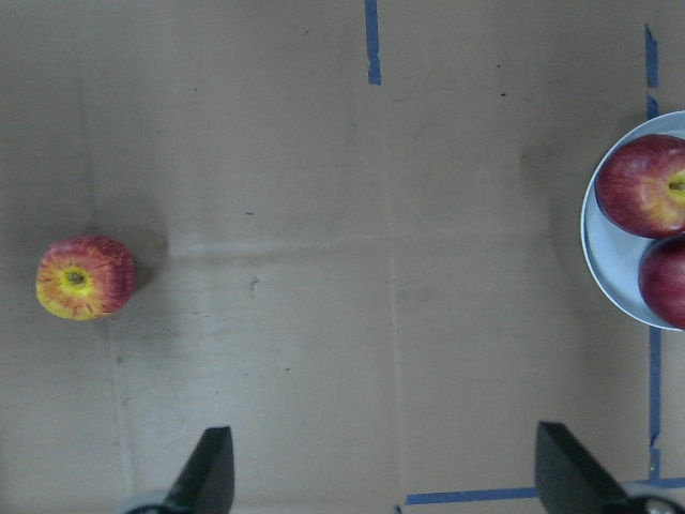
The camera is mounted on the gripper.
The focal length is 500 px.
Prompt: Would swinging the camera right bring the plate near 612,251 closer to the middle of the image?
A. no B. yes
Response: B. yes

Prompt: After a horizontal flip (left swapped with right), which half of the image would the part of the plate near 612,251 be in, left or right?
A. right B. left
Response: B. left

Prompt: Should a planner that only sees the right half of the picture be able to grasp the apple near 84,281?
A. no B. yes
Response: A. no

